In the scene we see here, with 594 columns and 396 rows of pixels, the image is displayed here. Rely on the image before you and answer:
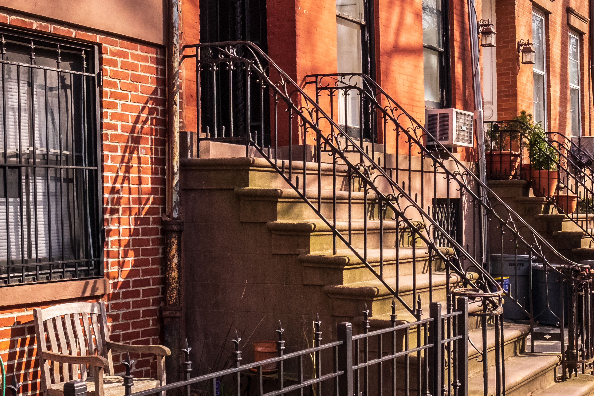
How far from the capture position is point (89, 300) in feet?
19.9

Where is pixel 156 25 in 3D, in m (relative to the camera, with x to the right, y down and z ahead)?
(-1.07, -1.32, 6.56)

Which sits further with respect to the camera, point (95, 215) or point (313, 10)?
point (313, 10)

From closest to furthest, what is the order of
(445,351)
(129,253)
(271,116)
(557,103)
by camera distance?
(445,351)
(129,253)
(271,116)
(557,103)

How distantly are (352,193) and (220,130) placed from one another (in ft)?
5.09

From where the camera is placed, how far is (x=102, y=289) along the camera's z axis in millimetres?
6105

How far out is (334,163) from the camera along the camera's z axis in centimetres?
661

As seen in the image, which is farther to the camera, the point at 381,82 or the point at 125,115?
the point at 381,82

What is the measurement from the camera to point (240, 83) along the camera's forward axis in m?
7.74

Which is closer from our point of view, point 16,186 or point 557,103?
point 16,186

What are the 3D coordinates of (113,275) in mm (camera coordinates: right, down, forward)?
(-1311, 550, 6244)

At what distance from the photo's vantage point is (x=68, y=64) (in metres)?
6.10

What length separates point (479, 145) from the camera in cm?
1137

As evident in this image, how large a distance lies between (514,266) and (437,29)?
11.1 feet

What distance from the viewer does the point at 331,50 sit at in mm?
8629

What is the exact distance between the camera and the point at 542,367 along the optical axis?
22.8 ft

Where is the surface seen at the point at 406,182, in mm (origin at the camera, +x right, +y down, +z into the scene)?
(1181, -164, 9144)

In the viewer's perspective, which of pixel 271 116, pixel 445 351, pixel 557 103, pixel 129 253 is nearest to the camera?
pixel 445 351

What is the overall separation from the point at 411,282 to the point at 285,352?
42.8 inches

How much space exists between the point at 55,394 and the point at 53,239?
1.13 m

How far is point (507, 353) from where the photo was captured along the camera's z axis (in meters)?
7.09

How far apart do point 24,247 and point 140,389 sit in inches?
50.8

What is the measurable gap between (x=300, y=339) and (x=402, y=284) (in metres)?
0.86
